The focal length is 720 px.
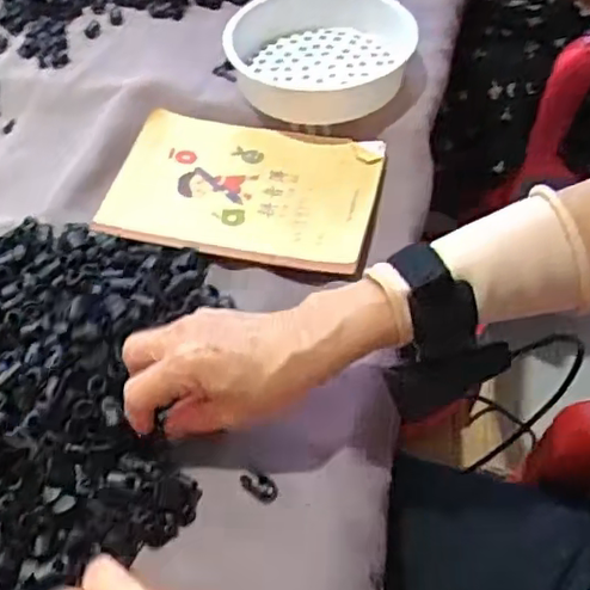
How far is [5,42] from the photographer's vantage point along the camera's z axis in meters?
0.708

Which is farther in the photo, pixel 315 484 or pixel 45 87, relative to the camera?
pixel 45 87

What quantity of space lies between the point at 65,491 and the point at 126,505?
36 mm

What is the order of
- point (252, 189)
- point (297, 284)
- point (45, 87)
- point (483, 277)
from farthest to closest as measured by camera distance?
point (45, 87), point (252, 189), point (297, 284), point (483, 277)

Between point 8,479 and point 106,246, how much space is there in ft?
0.635

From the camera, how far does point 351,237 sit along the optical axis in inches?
21.32

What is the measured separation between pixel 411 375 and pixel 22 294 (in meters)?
0.263

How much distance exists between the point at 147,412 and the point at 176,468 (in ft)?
0.135

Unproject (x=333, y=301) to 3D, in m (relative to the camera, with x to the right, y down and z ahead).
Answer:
(0.022, 0.004, 0.428)

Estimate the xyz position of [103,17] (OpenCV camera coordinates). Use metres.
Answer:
(-0.205, -0.297, 0.739)

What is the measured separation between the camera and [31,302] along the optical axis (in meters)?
0.475

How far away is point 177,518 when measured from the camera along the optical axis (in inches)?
16.70

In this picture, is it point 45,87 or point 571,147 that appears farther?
point 571,147

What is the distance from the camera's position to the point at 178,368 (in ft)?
1.327

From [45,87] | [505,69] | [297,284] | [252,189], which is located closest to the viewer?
[297,284]

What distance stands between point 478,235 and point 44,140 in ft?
1.357

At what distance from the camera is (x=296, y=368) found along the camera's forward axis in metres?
0.408

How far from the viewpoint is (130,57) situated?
26.82 inches

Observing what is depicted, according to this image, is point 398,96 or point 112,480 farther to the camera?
point 398,96

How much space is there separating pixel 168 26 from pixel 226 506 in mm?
503

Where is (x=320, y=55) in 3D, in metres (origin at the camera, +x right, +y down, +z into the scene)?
(0.025, -0.231, 0.688)

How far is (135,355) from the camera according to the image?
1.424 ft

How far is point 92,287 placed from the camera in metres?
0.495
